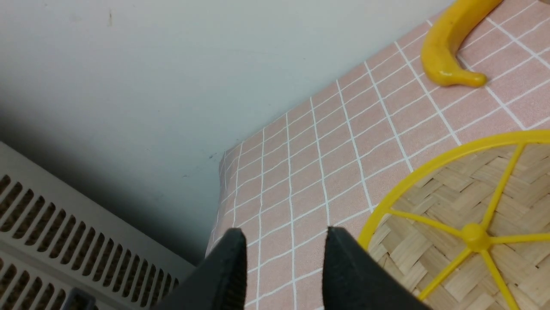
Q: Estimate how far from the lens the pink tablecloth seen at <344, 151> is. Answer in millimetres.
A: 439 mm
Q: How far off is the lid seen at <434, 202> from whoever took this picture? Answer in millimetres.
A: 307 mm
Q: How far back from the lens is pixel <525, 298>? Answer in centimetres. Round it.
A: 22 cm
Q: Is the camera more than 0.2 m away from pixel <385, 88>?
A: yes
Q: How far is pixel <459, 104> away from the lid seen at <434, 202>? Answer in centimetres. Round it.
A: 12 cm
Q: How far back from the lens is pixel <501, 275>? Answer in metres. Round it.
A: 0.23 m
